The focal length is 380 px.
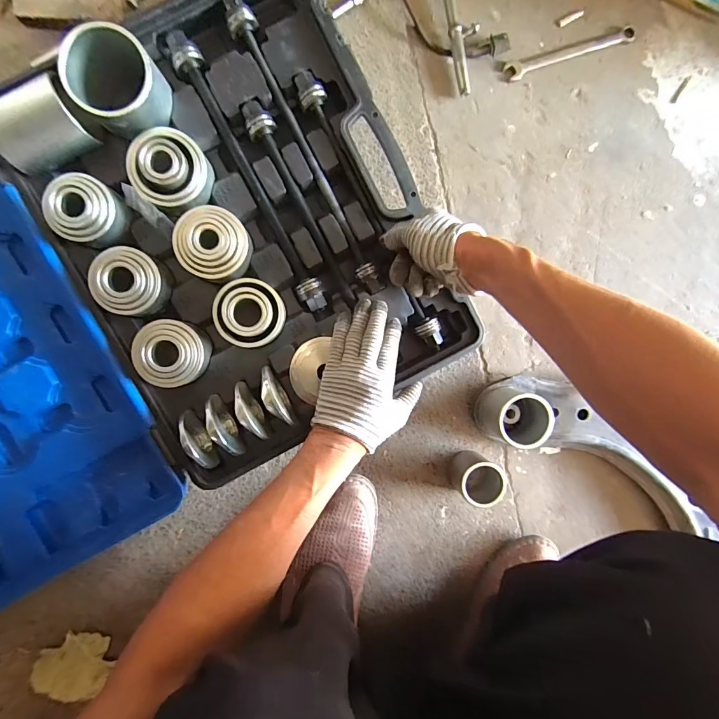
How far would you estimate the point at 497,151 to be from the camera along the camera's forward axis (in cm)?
51.4

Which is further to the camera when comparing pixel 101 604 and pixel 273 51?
pixel 101 604

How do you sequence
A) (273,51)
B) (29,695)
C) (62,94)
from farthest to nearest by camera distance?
(29,695)
(273,51)
(62,94)

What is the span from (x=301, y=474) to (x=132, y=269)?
0.922 feet

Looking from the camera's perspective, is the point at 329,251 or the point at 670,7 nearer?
the point at 329,251

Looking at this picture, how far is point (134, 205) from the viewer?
43.5 centimetres

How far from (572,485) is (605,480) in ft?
0.152

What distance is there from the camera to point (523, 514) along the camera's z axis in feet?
1.763

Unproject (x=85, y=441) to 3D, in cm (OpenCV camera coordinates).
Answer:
(-32.8, 9.9, 45.8)

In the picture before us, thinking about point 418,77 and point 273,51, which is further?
point 418,77

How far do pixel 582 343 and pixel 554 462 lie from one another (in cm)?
33.6

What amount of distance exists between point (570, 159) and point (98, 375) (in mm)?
671

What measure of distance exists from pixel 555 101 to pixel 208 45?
1.459 feet

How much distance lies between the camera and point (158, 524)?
494mm

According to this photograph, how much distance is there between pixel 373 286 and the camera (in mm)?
465

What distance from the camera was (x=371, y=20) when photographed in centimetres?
48.8

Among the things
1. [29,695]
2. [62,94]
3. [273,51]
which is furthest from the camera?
[29,695]

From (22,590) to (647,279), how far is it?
887 mm

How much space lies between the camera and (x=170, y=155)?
15.64 inches

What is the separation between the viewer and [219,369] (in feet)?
1.513

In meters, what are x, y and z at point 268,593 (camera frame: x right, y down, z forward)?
(-0.079, 0.203, 0.332)

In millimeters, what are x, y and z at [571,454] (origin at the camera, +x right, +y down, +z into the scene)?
(300, 135, 542)

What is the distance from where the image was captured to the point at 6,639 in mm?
471
